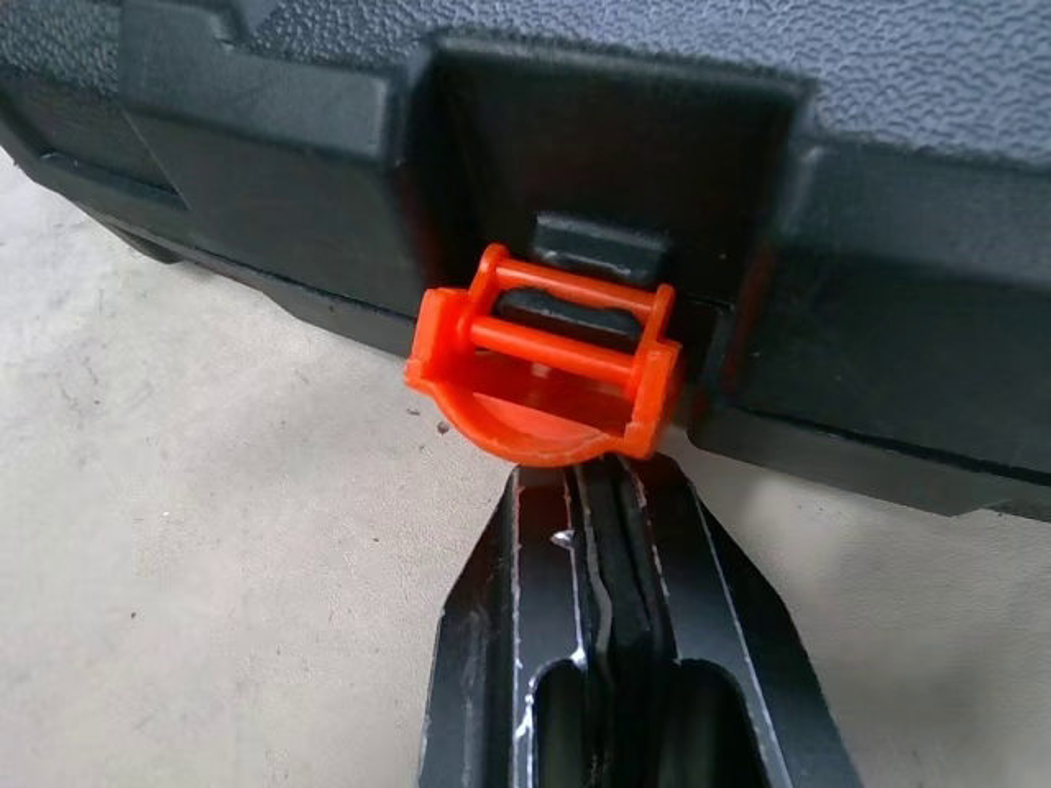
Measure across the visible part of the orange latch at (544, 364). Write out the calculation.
Real span ≈ 2.0 cm
Opposite edges: (521, 465), (567, 272)
Span in the image = √((567 − 521)² + (465 − 272)²) = 198 px
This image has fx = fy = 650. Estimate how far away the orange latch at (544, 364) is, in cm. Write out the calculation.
Distance = focal length × real span / span in the image = 650 × 2.0 / 198 = 6.6 cm
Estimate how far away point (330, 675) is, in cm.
9.6
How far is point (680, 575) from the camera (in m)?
0.065
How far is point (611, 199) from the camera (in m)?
0.062
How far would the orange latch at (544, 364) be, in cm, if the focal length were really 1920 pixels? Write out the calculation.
Distance = focal length × real span / span in the image = 1920 × 2.0 / 198 = 19.4 cm
